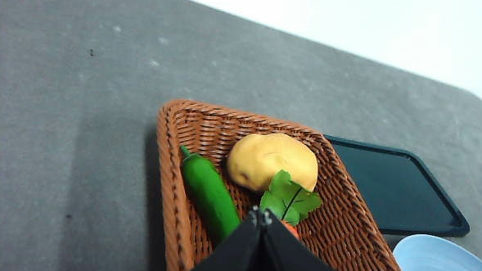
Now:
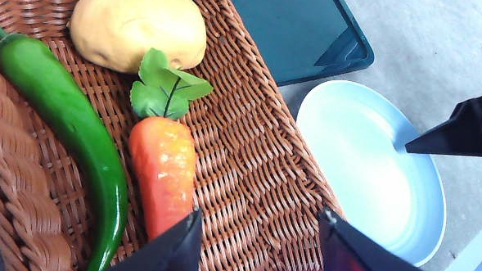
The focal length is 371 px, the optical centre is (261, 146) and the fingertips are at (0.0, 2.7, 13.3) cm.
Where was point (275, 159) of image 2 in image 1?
out of view
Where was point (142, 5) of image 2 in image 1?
[279, 146]
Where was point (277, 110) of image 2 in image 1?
[372, 235]
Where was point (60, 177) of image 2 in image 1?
[199, 253]
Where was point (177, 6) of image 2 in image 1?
[301, 150]
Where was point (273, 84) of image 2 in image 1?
[370, 216]
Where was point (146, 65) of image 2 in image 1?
[276, 180]
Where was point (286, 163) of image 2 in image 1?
out of view
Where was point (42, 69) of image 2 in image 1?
[209, 175]
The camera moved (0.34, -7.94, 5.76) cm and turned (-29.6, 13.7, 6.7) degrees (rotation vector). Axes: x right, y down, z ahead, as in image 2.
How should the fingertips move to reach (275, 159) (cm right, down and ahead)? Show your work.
Match in image 1: out of view, so can't triangulate
Depth ≈ 28.9 cm
Right of the camera = (x − centre x) × depth ÷ focal length = (275 − 261) × 28.9 ÷ 371 = 1.1 cm
Down from the camera = (y − centre y) × depth ÷ focal length = (159 − 146) × 28.9 ÷ 371 = 1.0 cm
From the fingertips = (right, down, depth) − fingertips = (1.1, 1.0, 28.9) − (0.0, 2.7, 13.3) = (1.1, -1.7, 15.6) cm
Would the fingertips close on that exact spot? no
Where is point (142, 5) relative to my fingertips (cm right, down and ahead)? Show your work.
Match in image 1: (279, 146)
Lens distortion: small
With the camera's turn undone = (279, 146) rotated by (29.6, -13.7, -6.7) degrees = (170, -64)
Disparity in y = -64 − 5 = -69 px
Pixels from centre = -64 − 146 = -210 px
Depth = (focal length × move down − pixels from centre × move ahead) ÷ disparity = (371 × (-7.94) − (-210) × 5.76) ÷ (-69) = (-2945.74 − (-1209.6)) ÷ (-69) = -1736.14 ÷ (-69) = 25.2 cm
Right of the camera = (x − centre x) × depth ÷ focal length = (142 − 261) × 25.2 ÷ 371 = -8.1 cm
Down from the camera = (y − centre y) × depth ÷ focal length = (5 − 146) × 25.2 ÷ 371 = -9.6 cm
From the fingertips = (right, down, depth) − fingertips = (-8.1, -9.6, 25.2) − (0.0, 2.7, 13.3) = (-8.1, -12.3, 11.9) cm
Would the fingertips close on that exact spot? no
